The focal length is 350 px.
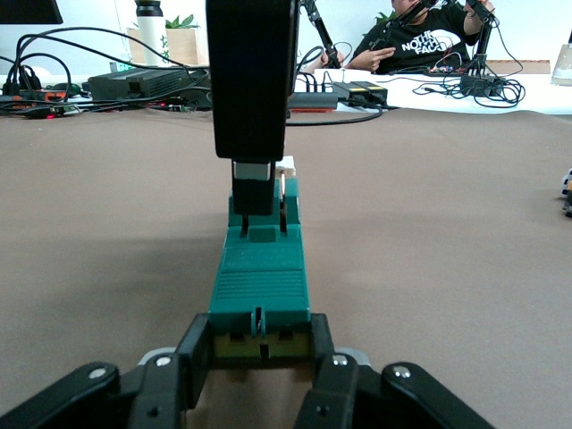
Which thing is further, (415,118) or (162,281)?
(415,118)

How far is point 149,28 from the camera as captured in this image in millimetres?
837

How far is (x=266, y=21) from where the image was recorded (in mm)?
120

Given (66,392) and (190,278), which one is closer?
(66,392)

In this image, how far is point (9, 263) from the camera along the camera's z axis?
0.224 metres

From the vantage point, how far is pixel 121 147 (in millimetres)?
441

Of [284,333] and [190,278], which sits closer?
[284,333]

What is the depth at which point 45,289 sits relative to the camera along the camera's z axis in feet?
0.659

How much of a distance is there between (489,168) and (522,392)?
28.3cm

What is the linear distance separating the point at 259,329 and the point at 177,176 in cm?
25.0

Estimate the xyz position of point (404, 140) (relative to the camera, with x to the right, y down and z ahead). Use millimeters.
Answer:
(153, -102, 455)

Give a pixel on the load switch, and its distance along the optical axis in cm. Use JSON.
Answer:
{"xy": [262, 285], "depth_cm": 15.5}

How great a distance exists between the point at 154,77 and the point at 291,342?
66.5 cm

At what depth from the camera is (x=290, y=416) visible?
0.133 metres

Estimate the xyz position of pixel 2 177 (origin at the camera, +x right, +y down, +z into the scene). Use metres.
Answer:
(-0.296, -0.042, 0.355)

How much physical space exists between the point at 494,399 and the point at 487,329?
0.040 meters

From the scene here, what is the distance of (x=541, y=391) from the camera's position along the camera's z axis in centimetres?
14.1

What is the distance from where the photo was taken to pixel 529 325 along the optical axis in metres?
0.171
